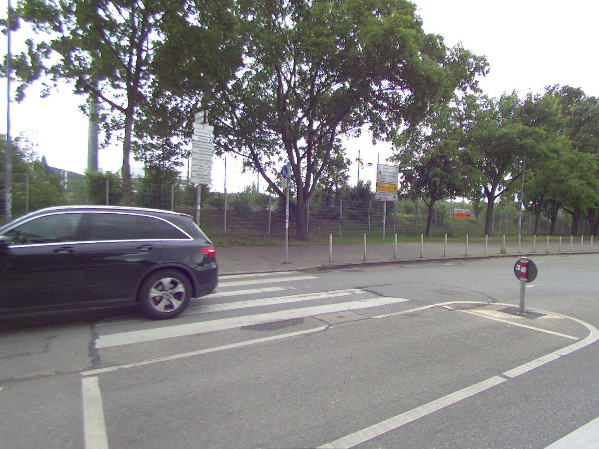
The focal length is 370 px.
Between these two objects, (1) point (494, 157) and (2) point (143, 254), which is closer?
(2) point (143, 254)

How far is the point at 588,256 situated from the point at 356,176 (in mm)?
18248

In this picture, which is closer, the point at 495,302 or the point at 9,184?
the point at 495,302

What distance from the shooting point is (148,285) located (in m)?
5.56

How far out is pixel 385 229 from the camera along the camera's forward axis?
25.6 meters

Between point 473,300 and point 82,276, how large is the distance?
6.73 m

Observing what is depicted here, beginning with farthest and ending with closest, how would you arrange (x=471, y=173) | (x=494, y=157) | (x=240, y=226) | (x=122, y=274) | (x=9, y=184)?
(x=494, y=157) > (x=471, y=173) > (x=240, y=226) > (x=9, y=184) > (x=122, y=274)

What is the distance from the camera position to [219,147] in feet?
62.0

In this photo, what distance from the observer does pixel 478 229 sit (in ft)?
107

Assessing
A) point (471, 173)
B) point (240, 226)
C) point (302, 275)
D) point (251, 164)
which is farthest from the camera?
point (471, 173)

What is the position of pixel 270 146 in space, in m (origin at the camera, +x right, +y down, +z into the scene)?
(-1.75, -4.59, 22.79)

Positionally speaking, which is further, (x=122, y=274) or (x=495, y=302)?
(x=495, y=302)

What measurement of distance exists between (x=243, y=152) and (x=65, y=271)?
50.6 feet

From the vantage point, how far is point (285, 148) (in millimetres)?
18044

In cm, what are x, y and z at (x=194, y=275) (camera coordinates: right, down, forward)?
(-164, 78, 585)

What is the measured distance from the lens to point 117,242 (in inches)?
212

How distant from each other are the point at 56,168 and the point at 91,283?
14981 millimetres

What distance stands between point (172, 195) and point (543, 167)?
30.4 metres

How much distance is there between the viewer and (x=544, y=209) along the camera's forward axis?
38.0m

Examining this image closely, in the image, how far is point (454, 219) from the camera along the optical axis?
112 ft

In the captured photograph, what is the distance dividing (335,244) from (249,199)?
4.90 metres

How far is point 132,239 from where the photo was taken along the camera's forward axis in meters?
5.43

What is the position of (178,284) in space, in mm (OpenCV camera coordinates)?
(-1881, 905, 5815)
